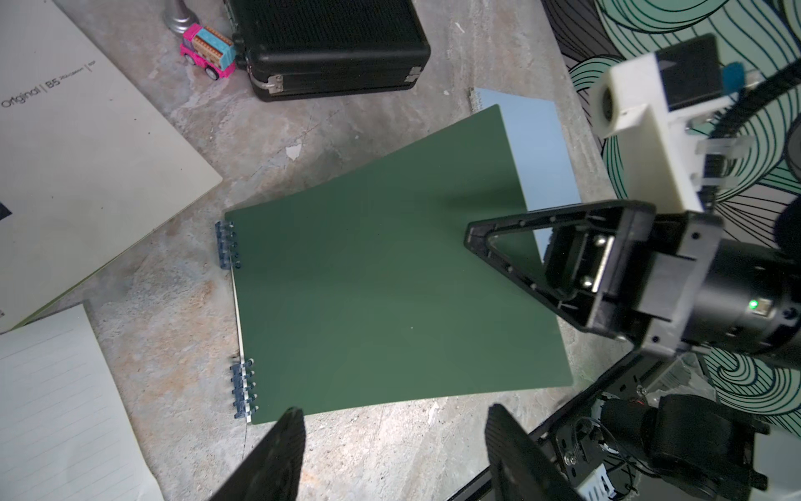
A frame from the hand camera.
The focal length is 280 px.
Input: The pink toy car is to the right of the end effector, true?
[1] No [2] Yes
Output: [1] No
Input: The beige notebook at x=101, y=171 is to the right of the end effector, true?
[1] Yes [2] No
Output: [2] No
Input: The lined page at x=71, y=454 is to the right of the end effector, true?
[1] No [2] Yes
Output: [1] No
Input: The dark green notebook at x=376, y=315 is to the right of the end effector, true?
[1] Yes [2] No
Output: [2] No
Input: Along the approach axis, how far is the pink toy car ahead of the jaws?
[1] 15 inches [2] 10 inches [3] 7 inches [4] 5 inches
Output: [2] 10 inches
